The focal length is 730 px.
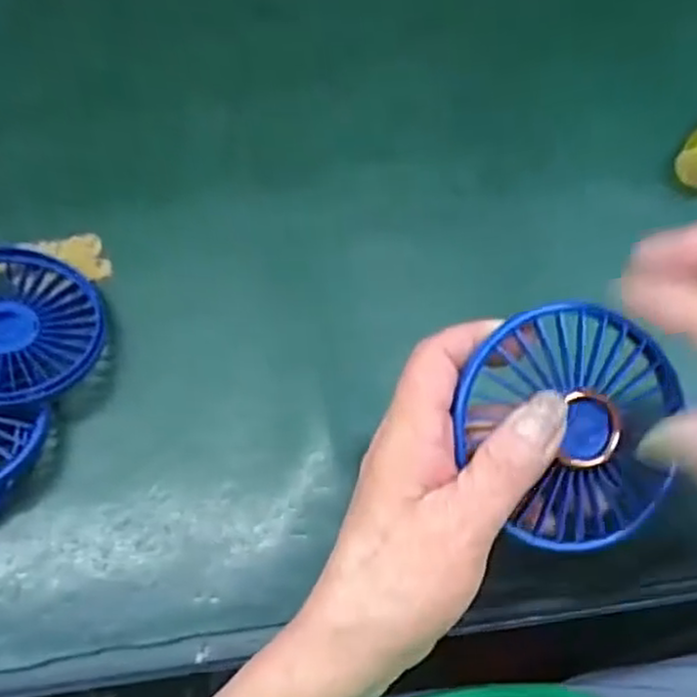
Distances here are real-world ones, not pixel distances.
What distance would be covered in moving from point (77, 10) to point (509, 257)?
275 millimetres

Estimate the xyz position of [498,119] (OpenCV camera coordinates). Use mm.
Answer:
(78, -108, 393)

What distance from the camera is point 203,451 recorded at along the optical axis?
0.357 m

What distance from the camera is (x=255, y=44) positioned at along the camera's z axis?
438mm

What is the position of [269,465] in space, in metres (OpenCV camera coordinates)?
(-0.037, 0.060, 0.351)

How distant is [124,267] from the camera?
404 millimetres

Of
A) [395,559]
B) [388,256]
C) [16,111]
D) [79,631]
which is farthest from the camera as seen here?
[16,111]

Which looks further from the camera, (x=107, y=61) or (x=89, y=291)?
(x=107, y=61)

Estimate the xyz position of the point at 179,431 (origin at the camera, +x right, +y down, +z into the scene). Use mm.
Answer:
(-81, 45, 363)

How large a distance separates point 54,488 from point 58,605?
0.060 meters

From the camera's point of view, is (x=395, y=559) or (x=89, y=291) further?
(x=89, y=291)

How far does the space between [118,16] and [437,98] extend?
0.183 m

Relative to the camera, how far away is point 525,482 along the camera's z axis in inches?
9.11

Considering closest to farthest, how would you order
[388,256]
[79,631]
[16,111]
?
[79,631], [388,256], [16,111]

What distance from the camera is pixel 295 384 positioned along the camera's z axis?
0.366m

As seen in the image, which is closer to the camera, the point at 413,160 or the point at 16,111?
the point at 413,160

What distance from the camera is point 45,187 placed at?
0.422 metres

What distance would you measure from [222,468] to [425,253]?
0.146m

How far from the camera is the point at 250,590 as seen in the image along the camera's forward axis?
32.8 centimetres

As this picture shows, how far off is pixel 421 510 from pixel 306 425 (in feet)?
0.462

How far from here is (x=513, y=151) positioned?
0.386 metres

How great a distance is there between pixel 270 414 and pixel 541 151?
0.188 m

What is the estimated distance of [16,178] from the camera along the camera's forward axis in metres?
0.425
